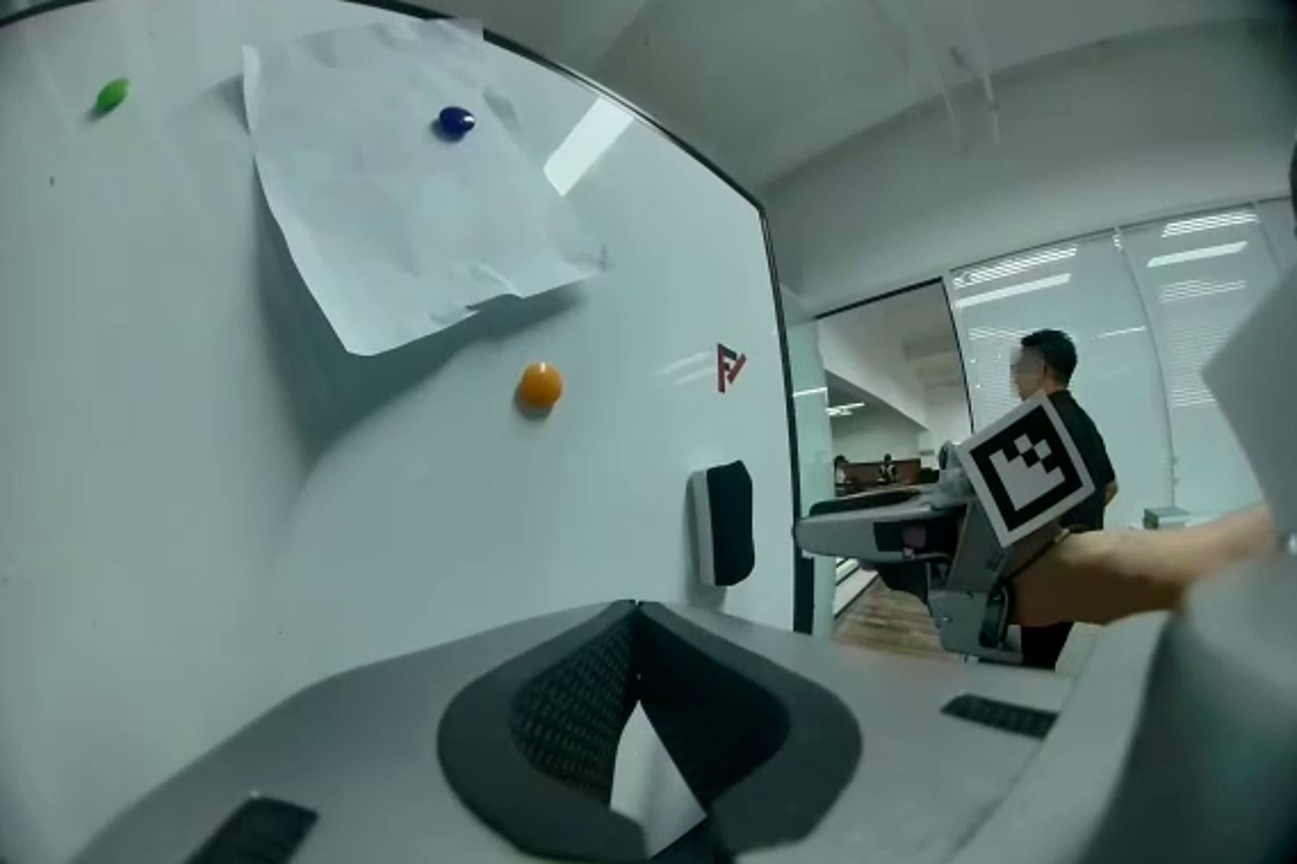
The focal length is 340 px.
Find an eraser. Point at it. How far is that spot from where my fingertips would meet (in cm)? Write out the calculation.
Where the fingertips would meet: at (661, 594), depth ≈ 11.0 cm
Eraser: at (721, 523), depth ≈ 30.0 cm
Forward = object depth − fingertip depth = 30.0 − 11.0 = 19.0 cm
Right of the fingertips ≈ 6.7 cm
Down from the fingertips ≈ 2.5 cm
Distance = √(forward² + right² + down²) = √(19.0² + 6.7² + 2.5²) = 20.3 cm
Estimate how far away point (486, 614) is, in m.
0.193
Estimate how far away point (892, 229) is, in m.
1.807
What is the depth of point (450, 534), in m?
0.186
